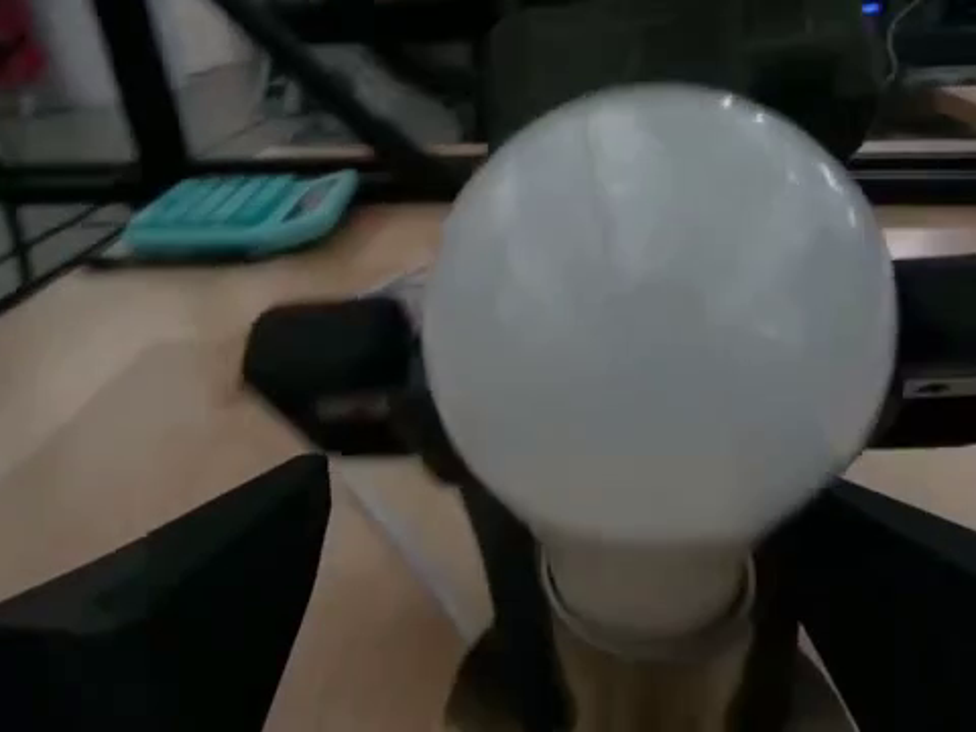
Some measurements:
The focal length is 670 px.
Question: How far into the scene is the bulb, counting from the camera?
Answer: Approximately 70 millimetres

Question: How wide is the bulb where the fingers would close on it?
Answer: Approximately 55 millimetres

